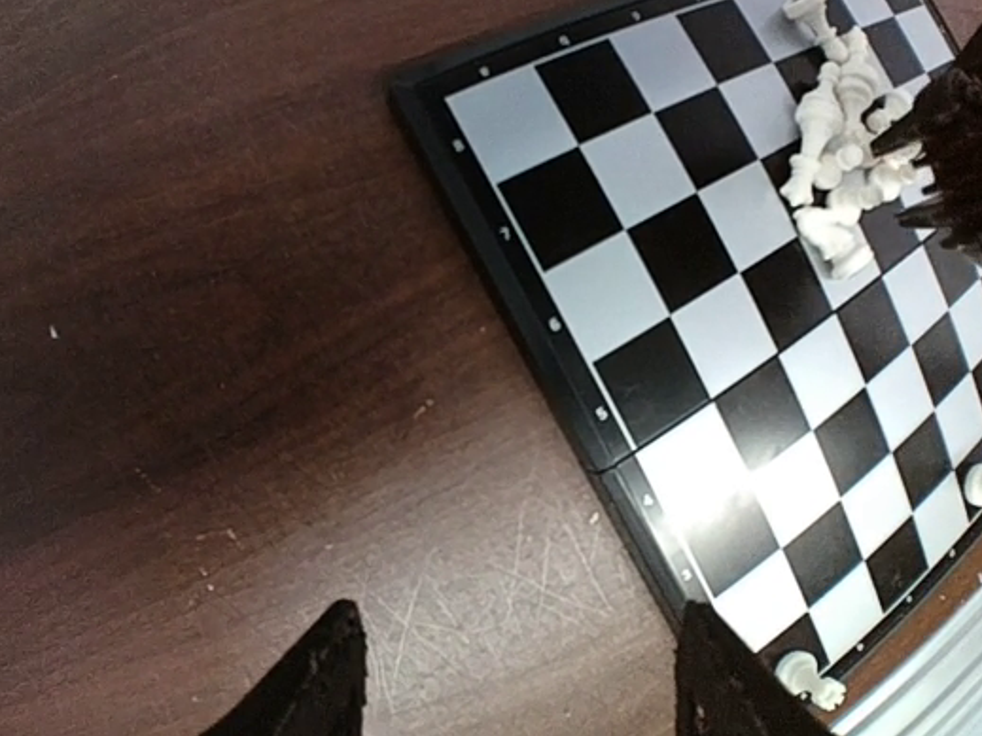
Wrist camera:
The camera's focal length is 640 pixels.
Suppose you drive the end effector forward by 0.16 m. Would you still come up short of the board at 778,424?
no

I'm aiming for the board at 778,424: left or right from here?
right

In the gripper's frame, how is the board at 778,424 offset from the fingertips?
right 0.090 m; down 0.038 m; forward 0.112 m

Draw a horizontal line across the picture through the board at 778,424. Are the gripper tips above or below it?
below

